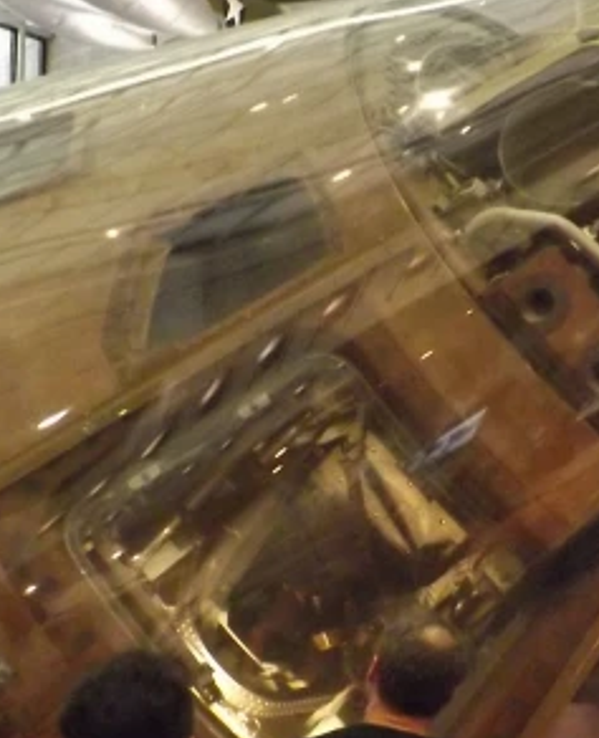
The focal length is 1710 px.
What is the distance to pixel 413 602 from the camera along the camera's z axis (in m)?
1.87

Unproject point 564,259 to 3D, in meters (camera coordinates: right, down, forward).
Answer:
(0.29, -0.12, 1.91)

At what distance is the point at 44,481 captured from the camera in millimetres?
1908

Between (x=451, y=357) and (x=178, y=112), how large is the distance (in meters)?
0.52

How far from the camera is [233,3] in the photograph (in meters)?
11.6

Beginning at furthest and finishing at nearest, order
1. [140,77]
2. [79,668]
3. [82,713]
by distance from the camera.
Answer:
[140,77]
[79,668]
[82,713]

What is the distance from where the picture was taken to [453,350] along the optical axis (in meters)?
1.87

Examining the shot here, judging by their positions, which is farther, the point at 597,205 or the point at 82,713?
the point at 597,205

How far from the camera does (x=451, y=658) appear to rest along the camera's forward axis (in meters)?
1.77

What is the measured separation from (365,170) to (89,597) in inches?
22.3

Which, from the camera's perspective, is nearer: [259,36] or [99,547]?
[99,547]

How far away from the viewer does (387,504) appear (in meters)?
1.89

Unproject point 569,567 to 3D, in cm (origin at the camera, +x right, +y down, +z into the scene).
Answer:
(31, 22, 192)

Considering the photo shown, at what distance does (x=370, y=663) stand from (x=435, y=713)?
0.39 feet

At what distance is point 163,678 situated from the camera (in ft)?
4.71

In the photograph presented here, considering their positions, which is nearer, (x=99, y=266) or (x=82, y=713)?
(x=82, y=713)

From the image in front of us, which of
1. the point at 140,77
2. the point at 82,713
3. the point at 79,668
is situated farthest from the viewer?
the point at 140,77

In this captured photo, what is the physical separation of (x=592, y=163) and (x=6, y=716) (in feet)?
2.97

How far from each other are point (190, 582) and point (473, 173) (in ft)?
1.83

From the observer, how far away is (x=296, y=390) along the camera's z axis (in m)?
1.90

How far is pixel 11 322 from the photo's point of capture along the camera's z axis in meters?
1.99

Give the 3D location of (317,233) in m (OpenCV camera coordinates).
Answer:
(0.02, -0.15, 1.92)

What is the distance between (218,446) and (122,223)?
306mm
